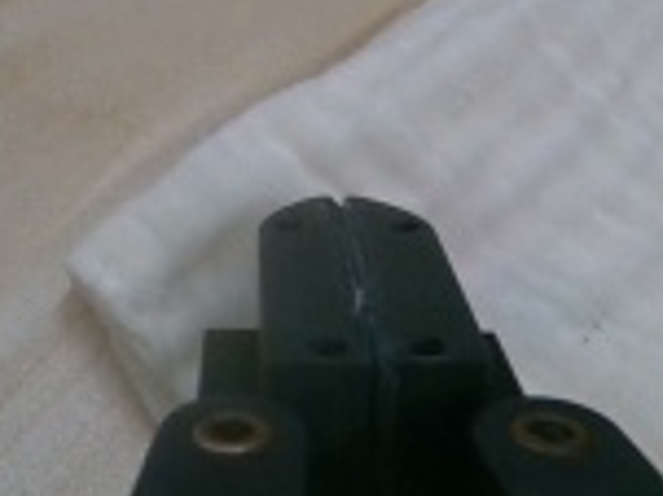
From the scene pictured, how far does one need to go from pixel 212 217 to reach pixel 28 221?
28 millimetres

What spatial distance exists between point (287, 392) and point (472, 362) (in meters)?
0.015

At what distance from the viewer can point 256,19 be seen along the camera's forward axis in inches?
5.48

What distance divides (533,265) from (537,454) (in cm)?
4.6

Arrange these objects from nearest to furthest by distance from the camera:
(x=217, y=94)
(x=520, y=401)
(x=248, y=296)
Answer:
(x=520, y=401)
(x=248, y=296)
(x=217, y=94)

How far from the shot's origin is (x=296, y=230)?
96 mm

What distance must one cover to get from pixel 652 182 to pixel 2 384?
0.094 m

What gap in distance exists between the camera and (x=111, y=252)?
108 mm

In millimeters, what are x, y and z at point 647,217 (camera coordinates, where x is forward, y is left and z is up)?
(137, -44, 4)

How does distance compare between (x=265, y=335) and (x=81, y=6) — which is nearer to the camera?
(x=265, y=335)

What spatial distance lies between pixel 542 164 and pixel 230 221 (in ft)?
0.148

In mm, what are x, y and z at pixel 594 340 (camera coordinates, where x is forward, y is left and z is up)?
(109, -29, -10)

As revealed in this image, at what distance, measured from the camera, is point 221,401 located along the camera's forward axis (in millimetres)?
74

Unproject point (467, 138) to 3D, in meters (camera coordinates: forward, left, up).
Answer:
(0.122, -0.017, 0.014)

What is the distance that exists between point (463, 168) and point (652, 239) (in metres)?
0.031

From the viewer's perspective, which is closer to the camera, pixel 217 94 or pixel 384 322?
pixel 384 322

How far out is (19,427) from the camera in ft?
0.336

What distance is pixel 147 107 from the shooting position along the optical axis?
126 millimetres

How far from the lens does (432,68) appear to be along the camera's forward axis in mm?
133

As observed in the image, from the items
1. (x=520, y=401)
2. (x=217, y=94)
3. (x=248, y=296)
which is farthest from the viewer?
(x=217, y=94)

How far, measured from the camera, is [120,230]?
0.110 meters

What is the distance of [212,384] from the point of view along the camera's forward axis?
8.3cm

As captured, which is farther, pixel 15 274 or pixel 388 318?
pixel 15 274
